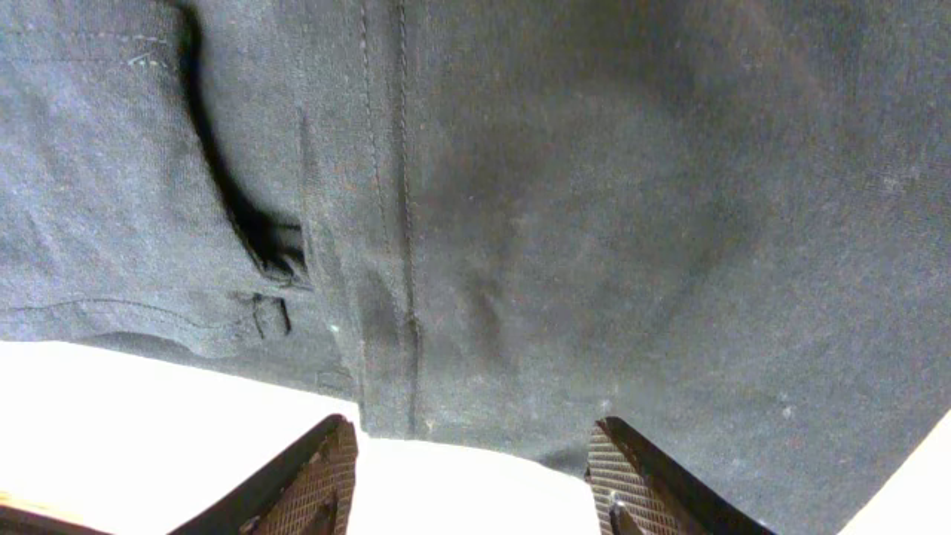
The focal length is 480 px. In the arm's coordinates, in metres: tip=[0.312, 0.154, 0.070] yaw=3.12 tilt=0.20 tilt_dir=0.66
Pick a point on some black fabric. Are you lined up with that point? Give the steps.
Black fabric: at (580, 208)
Going straight down, the gripper lands at: (505, 264)
Error right in the image ≈ 0.021 m
Error up in the image ≈ 0.020 m
Image right, in the arm's axes = (cos(yaw), sin(yaw)) = (cos(3.12), sin(3.12)) = (-1.000, 0.022)
Image up, in the arm's axes = (-sin(yaw), cos(yaw)) = (-0.022, -1.000)
Move = error right * image right + error up * image up = 0.021 * (-1.000, 0.022) + 0.020 * (-0.022, -1.000) = (-0.021, -0.020) m
Goal = tip + move = (0.312, 0.154) + (-0.021, -0.020) = (0.291, 0.134) m
Distance to move = sqrt((-0.021)^2 + (-0.020)^2) = 0.029 m
Lined up (within 0.02 m)? 0.029 >= 0.02, so no
